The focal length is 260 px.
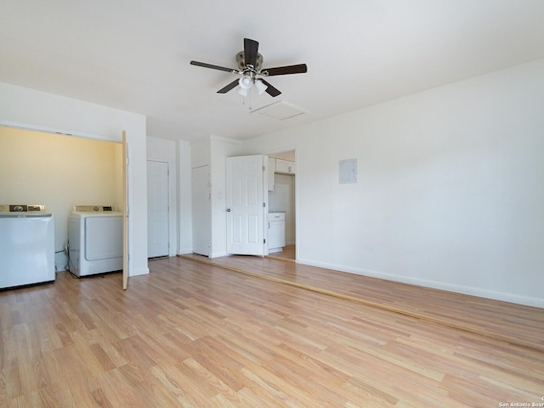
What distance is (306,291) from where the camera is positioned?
3265 mm

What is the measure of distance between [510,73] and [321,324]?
327 cm

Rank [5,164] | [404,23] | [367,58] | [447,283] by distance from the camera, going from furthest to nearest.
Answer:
[5,164], [447,283], [367,58], [404,23]

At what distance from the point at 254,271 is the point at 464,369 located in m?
2.99

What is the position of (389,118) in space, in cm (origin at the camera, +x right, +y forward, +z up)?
(166, 363, 121)

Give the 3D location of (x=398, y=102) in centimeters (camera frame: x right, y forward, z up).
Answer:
(174, 353, 138)

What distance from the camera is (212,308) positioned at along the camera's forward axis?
2.73 metres

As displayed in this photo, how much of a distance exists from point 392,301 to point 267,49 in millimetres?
2870

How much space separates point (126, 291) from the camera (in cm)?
332

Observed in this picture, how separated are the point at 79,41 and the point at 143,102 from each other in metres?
1.35

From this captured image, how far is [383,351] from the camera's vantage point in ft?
6.21

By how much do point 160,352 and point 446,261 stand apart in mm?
3234

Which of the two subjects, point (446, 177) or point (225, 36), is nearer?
point (225, 36)

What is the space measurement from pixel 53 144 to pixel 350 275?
5414mm

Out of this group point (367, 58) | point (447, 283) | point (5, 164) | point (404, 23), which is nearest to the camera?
point (404, 23)

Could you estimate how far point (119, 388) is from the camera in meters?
1.53

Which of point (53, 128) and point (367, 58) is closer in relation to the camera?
point (367, 58)

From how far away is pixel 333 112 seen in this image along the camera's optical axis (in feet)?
13.4

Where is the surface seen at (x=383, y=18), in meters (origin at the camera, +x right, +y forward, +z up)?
(0.88, 2.02, 1.45)

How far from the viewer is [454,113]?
3.08m

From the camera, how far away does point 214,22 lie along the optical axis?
6.76ft

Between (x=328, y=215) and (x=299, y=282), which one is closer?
(x=299, y=282)

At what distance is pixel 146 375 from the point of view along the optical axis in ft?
5.40
